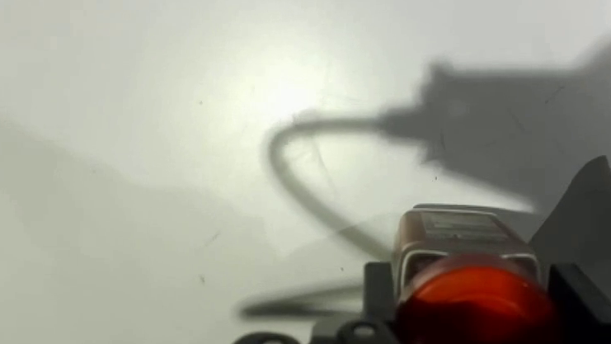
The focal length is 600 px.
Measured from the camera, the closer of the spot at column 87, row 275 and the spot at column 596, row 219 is the spot at column 596, row 219.
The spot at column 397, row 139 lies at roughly 0.267 m from the camera.
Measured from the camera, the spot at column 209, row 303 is 0.287 m away.
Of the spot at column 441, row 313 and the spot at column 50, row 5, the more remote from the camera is the spot at column 50, row 5.
